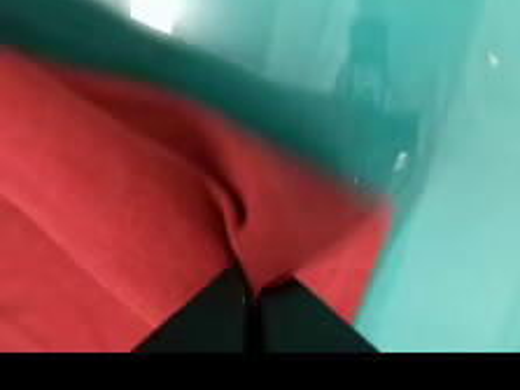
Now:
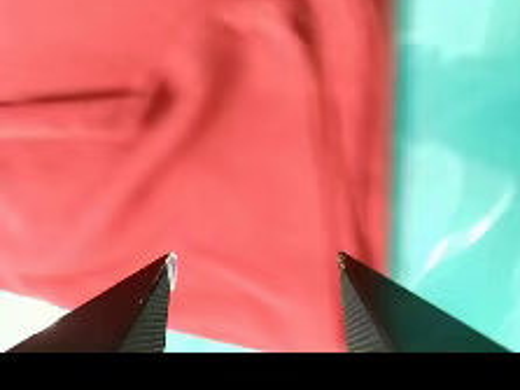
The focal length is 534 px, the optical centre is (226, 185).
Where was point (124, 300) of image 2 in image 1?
on the gripper
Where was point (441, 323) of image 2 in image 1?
on the gripper
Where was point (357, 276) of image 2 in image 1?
on the gripper
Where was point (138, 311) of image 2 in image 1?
on the gripper
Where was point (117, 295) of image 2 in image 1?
on the gripper
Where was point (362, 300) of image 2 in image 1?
on the gripper
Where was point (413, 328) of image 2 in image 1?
on the gripper
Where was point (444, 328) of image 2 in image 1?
on the gripper
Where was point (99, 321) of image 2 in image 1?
on the gripper
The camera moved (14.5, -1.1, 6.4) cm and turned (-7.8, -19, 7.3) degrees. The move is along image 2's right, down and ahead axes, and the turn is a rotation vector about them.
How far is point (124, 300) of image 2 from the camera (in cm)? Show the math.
Match in image 1: it moves with the camera, so can't triangulate
Depth ≈ 13.1 cm
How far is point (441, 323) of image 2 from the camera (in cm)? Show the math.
Match in image 1: it moves with the camera, so can't triangulate
Depth ≈ 11.9 cm
